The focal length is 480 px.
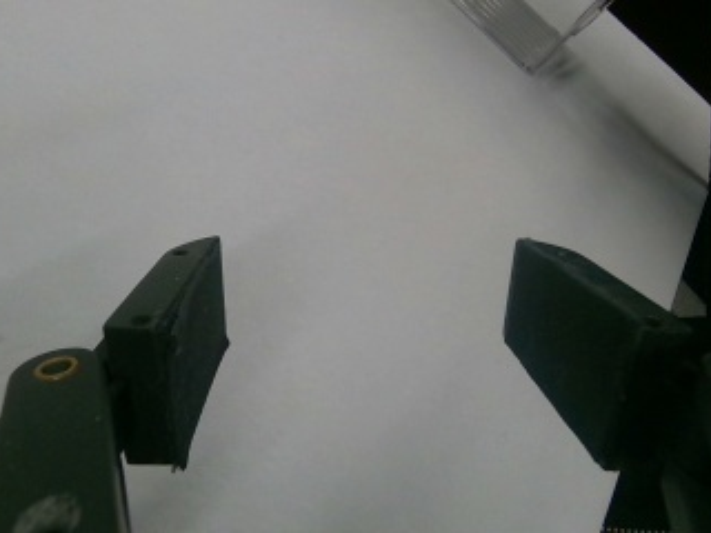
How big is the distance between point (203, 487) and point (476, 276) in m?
0.15

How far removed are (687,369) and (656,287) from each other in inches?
10.08

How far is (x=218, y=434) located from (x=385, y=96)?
0.628 ft

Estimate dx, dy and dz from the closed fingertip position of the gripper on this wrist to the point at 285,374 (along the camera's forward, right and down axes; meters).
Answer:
(0.048, -0.025, 0.034)

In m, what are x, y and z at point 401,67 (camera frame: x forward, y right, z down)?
(0.278, 0.026, -0.114)

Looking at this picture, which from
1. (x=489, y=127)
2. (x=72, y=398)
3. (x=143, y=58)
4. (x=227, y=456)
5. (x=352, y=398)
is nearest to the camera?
(x=72, y=398)

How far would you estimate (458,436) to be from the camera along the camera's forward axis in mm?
182

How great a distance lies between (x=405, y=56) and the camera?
0.28 metres

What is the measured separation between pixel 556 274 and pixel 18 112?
0.17 m

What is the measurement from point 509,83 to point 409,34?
0.257ft

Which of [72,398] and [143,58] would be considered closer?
[72,398]

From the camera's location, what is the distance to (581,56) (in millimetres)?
404

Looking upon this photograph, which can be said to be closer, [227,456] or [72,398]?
[72,398]

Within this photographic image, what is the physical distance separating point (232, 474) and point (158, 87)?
0.491 feet

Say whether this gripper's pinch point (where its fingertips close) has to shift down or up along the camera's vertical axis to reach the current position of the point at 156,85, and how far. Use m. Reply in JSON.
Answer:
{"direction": "up", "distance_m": 0.076}

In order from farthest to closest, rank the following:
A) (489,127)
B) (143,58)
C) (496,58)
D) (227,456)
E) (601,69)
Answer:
(601,69) → (496,58) → (489,127) → (143,58) → (227,456)

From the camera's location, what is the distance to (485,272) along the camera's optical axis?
9.13 inches

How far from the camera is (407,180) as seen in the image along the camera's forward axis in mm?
235

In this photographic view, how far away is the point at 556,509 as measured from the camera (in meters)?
0.19

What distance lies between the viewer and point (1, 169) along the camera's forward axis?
14.5 centimetres

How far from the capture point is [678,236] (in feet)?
1.12

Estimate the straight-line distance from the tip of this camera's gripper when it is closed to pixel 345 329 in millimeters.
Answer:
71

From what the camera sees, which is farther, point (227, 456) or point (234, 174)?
point (234, 174)

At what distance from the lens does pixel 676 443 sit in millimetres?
74

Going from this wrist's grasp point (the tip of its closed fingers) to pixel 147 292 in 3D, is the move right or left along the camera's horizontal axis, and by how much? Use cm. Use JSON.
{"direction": "left", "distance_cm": 3.6}

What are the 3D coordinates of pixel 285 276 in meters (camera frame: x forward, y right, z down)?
(0.178, -0.026, 0.004)

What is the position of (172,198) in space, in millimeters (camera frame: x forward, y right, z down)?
(170, -66, -24)
